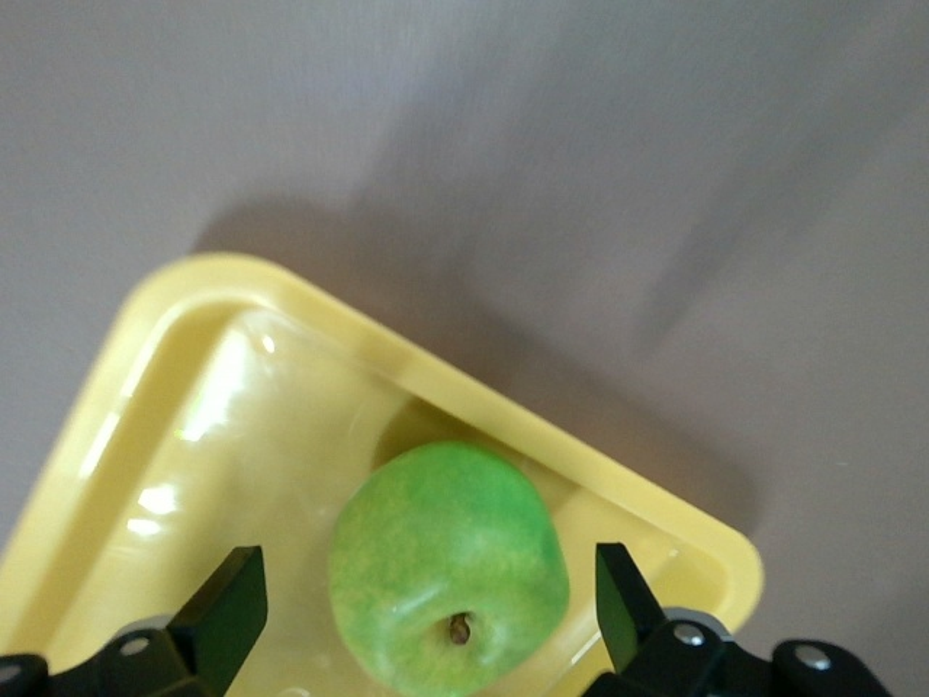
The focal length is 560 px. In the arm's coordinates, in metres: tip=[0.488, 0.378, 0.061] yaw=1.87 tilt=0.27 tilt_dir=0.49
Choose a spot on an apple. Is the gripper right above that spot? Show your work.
Apple: at (450, 567)
Where the gripper would land: (430, 551)
Error right in the picture: about 0.005 m
Error up in the picture: about -0.004 m
Picture right, in the arm's axes = (cos(yaw), sin(yaw)) = (cos(1.87), sin(1.87)) = (-0.295, 0.956)
Picture up, in the arm's axes = (-sin(yaw), cos(yaw)) = (-0.956, -0.295)
Move = error right * picture right + error up * picture up = 0.005 * (-0.295, 0.956) + (-0.004) * (-0.956, -0.295) = (0.002, 0.006) m
Goal = tip + move = (0.488, 0.378) + (0.002, 0.006) = (0.490, 0.384) m
Length of the move = sqrt(0.002^2 + 0.006^2) = 0.006 m
Lined up (within 0.02 m)? 0.006 < 0.02, so yes
